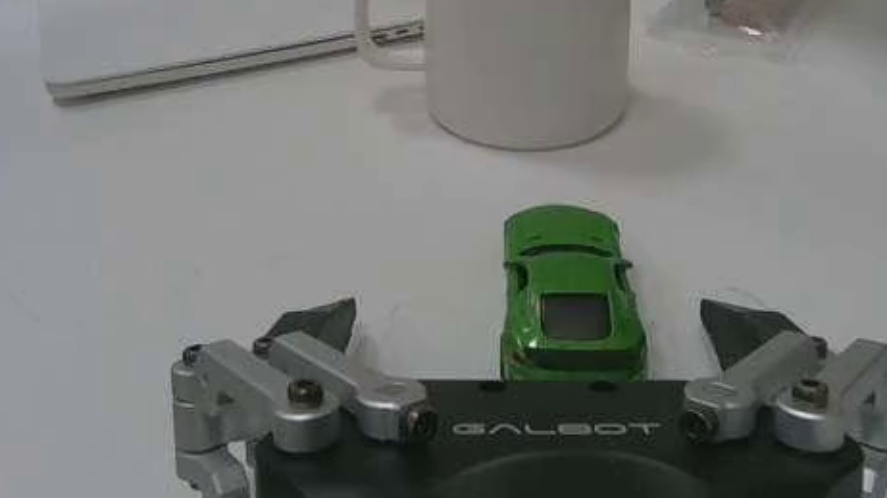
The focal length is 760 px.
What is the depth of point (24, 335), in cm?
21.9
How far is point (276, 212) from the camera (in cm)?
27.7
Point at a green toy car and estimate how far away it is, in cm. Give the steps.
Pixel: (572, 327)
Edges: (508, 293), (632, 293)
Apparent span = 632 − 508 = 124 px
True span ≈ 3.4 cm
Depth = focal length × true span / apparent span = 760 × 3.4 / 124 = 20.8 cm
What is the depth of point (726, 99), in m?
0.366
